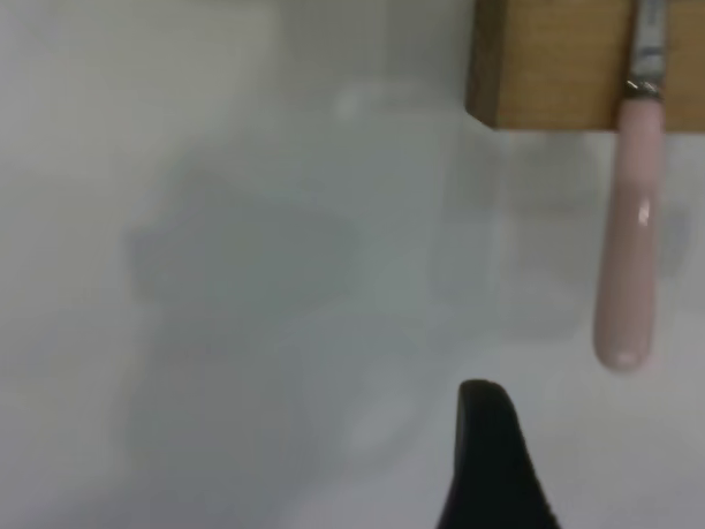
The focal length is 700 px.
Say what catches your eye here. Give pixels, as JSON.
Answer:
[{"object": "pink spoon handle", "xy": [627, 273]}]

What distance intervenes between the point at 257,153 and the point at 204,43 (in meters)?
0.032

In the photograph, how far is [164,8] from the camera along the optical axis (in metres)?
0.185

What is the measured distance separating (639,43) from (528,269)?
0.256ft

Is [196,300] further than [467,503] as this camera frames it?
Yes

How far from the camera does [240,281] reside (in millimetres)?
208

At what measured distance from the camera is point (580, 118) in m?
0.161

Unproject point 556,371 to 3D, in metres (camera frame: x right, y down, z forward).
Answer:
(0.065, 0.034, 0.226)

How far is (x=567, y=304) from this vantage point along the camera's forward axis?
0.219 metres

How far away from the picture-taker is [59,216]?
0.652 ft

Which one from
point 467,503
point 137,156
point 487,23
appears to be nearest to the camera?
point 467,503

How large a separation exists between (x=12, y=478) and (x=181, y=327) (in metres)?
0.074

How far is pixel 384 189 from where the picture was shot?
0.667 ft

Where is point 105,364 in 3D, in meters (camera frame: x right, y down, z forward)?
(-0.074, 0.030, 0.213)

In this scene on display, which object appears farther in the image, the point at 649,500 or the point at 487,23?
the point at 649,500

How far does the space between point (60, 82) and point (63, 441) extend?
10.8cm

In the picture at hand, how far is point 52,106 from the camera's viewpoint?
190mm

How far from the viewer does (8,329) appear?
0.682 ft
